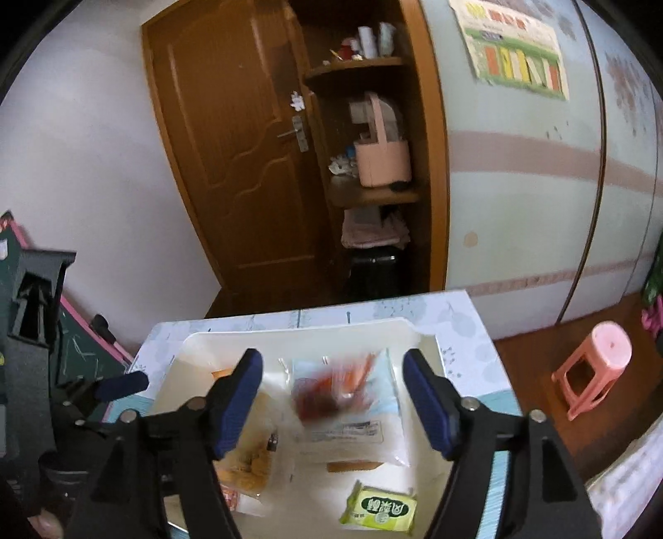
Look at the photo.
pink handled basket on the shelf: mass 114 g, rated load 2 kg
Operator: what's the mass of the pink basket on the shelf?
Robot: The pink basket's mass is 114 g.
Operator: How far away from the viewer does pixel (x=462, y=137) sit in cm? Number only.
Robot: 52.2
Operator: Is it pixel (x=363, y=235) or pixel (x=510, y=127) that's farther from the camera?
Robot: pixel (x=363, y=235)
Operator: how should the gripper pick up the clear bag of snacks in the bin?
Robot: gently, without crushing the contents
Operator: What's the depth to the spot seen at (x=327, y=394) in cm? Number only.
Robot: 24.7
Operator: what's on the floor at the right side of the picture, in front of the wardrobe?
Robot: It's a small pink stool.
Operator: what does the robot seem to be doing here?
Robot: It seems to be picking up or placing packaged items in a white bin on the table.
